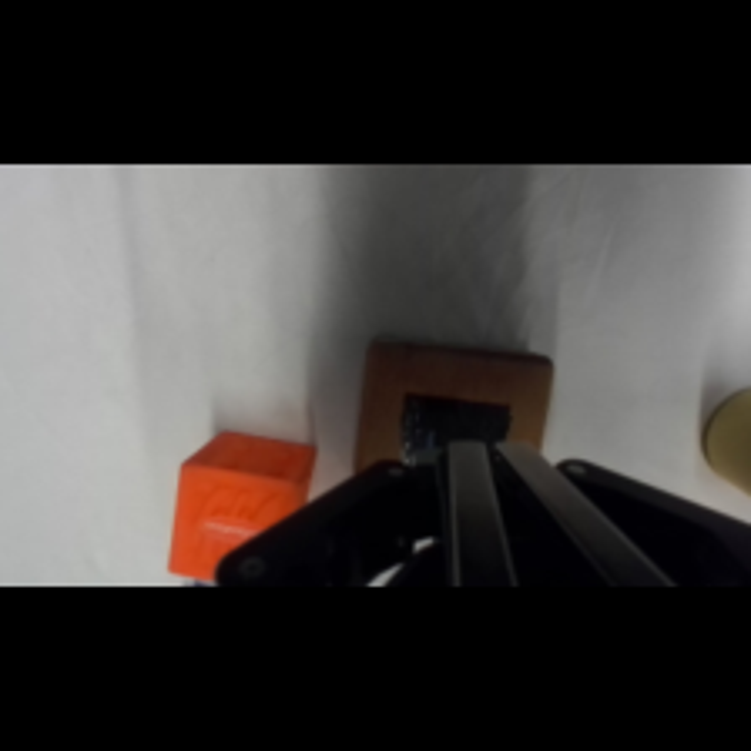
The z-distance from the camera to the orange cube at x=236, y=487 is 19 cm.
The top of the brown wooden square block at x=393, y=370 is 4 cm above the tabletop.
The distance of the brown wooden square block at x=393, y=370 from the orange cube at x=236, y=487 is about 9 cm.
